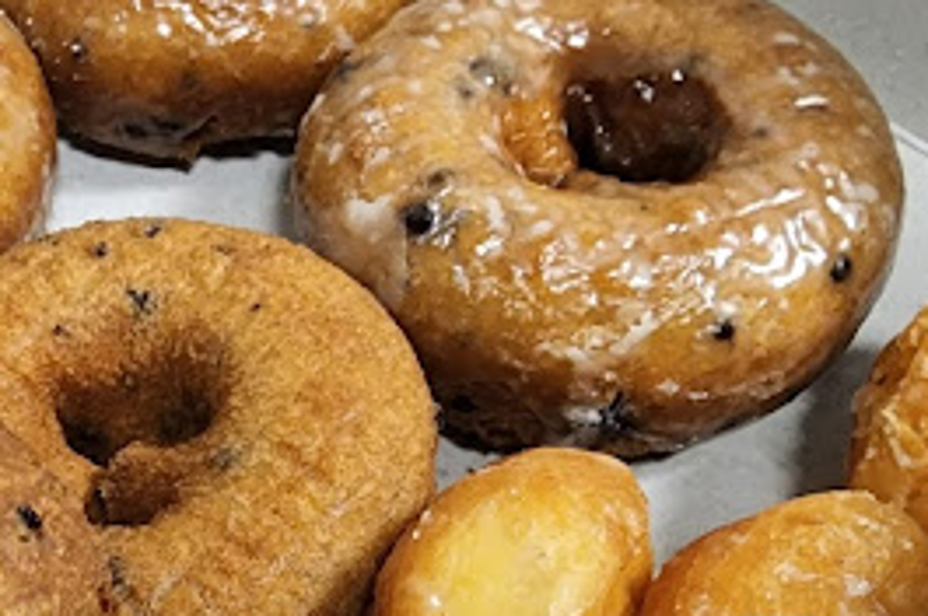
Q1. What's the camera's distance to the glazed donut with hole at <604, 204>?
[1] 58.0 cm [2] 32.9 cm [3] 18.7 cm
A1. [2] 32.9 cm

